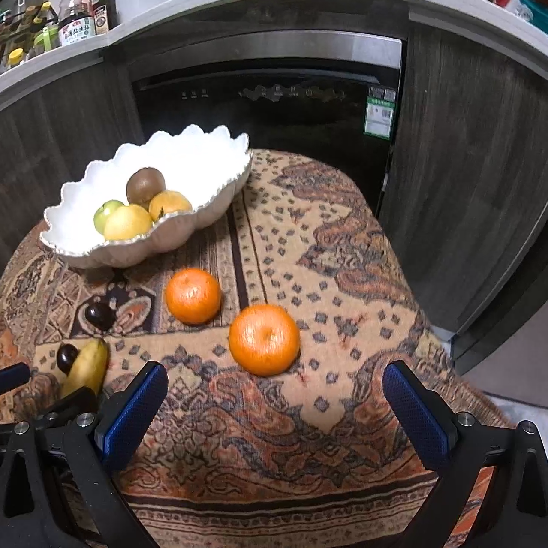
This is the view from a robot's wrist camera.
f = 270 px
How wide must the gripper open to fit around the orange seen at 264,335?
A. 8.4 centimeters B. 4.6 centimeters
B. 4.6 centimeters
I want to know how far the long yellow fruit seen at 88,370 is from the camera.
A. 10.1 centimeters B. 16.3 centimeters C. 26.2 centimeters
B. 16.3 centimeters
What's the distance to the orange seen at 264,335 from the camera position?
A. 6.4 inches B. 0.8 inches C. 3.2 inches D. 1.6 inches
A. 6.4 inches
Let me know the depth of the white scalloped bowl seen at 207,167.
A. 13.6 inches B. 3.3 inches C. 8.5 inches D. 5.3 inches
A. 13.6 inches
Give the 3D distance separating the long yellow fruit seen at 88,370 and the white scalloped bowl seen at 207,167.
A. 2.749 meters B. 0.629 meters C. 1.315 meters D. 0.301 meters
D. 0.301 meters
